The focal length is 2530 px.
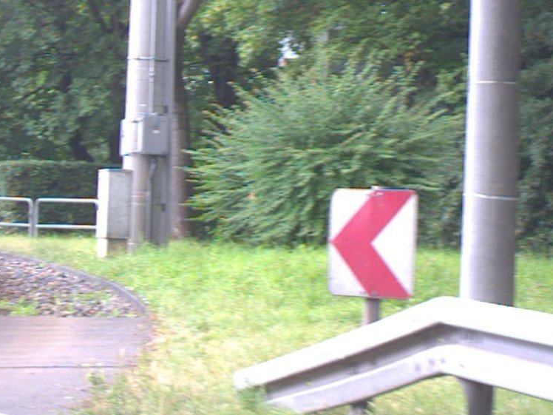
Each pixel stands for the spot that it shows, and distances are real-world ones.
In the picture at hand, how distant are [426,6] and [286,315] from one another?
78.2ft

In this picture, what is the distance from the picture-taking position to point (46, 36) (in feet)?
160

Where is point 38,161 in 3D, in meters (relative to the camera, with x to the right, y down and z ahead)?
(-4.70, -0.89, 49.96)

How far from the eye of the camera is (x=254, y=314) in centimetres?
2034

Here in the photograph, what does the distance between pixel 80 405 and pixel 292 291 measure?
9.84 metres

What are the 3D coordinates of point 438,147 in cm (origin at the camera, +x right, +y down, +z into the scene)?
(199, -73, 3142)

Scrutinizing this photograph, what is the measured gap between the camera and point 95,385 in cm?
1519

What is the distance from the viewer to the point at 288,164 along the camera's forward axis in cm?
3100

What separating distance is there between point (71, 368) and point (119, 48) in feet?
111

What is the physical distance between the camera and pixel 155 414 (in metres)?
12.4

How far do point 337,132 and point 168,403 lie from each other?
18345 millimetres

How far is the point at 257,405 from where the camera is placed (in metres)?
12.6

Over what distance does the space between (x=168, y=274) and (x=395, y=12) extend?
49.4ft

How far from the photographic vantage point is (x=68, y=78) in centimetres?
5997

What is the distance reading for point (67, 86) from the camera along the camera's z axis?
5570cm

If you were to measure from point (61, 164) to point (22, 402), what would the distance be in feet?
118

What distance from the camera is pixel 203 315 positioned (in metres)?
20.0

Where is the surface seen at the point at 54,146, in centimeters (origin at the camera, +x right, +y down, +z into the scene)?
(-458, -125, 5211)
